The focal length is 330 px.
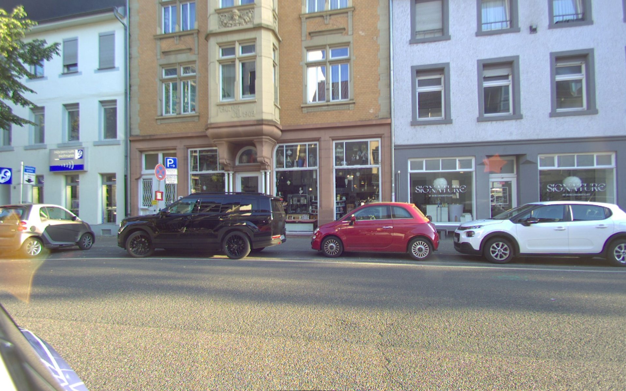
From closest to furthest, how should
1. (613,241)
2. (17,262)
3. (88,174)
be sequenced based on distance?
(613,241), (17,262), (88,174)

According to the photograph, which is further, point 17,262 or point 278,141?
point 278,141

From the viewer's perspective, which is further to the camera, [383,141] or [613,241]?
[383,141]

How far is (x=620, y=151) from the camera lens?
10914 millimetres

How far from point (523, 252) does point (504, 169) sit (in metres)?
5.56

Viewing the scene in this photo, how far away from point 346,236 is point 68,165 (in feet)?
47.8

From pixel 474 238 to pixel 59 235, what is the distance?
12027 mm

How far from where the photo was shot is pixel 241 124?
1247 cm

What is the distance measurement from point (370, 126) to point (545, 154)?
20.3ft

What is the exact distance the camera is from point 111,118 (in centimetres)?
1572

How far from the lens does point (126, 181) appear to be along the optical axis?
15.1 metres

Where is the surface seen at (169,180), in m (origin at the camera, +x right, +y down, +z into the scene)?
(-5.31, -0.52, 12.41)

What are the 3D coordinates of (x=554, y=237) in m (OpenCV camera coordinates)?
(5.64, 0.95, 7.44)

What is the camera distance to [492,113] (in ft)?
39.0

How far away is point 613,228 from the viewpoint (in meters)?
7.21

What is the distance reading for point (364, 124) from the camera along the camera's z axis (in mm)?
12671

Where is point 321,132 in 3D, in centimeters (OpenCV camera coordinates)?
(53, -243, 1313)

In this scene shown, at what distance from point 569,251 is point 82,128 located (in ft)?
63.5

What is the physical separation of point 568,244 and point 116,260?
11.0 m

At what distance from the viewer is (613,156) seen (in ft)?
36.9

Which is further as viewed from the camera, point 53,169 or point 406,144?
point 53,169

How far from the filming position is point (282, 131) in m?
13.4

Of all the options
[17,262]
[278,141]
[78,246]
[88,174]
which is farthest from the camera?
[88,174]
